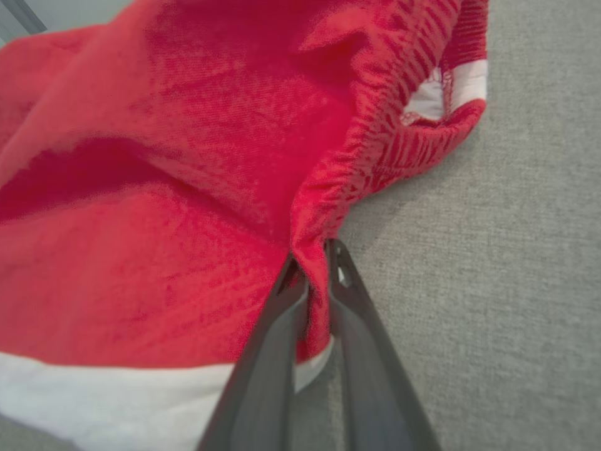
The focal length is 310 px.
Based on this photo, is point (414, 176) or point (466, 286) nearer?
point (466, 286)

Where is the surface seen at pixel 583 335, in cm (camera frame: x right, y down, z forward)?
(8.2, 3.2, 8.5)

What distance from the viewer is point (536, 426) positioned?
0.08 m

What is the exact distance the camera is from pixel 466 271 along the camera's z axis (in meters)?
0.10

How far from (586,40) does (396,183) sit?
0.13m

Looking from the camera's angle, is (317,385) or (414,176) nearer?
(317,385)

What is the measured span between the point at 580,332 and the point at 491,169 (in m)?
0.06

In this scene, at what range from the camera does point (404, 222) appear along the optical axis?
115 mm

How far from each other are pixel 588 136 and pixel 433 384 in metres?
0.11

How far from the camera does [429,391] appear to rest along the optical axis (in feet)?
0.29

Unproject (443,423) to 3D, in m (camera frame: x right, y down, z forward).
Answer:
(0.040, 0.056, 0.085)

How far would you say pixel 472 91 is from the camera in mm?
116

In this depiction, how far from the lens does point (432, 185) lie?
0.393ft

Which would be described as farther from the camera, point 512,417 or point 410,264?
point 410,264

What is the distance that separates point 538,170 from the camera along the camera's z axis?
0.11m

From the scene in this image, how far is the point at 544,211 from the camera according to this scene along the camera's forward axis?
4.12 inches

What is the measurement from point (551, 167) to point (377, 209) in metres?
0.07

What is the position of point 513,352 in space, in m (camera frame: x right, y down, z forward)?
(0.062, 0.037, 0.088)

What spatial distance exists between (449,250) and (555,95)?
0.298 ft

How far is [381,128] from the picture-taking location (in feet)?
0.30

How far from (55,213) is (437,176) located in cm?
16.0
